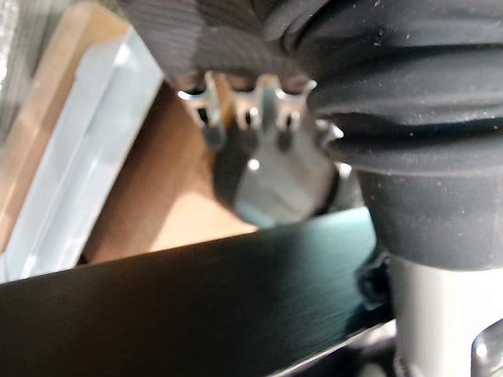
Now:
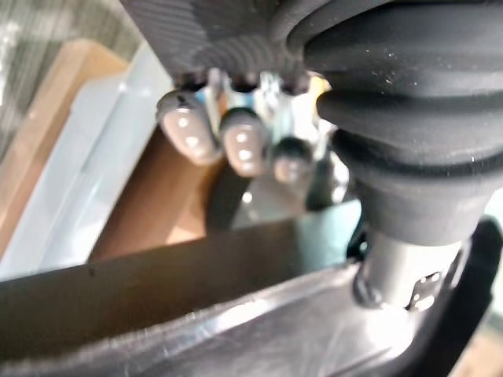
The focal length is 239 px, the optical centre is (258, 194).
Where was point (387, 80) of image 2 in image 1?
on the gripper
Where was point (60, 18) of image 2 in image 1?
out of view
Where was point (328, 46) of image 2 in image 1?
on the gripper
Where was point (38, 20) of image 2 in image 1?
out of view
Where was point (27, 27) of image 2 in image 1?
out of view
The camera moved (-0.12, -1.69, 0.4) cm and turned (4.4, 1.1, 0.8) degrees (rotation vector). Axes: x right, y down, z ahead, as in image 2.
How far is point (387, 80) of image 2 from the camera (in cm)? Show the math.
Match in image 1: it moves with the camera, so can't triangulate
Depth by eye ≈ 5.1 cm
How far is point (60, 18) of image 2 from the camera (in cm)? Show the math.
Match in image 1: out of view, so can't triangulate
Depth by eye ≈ 42.9 cm
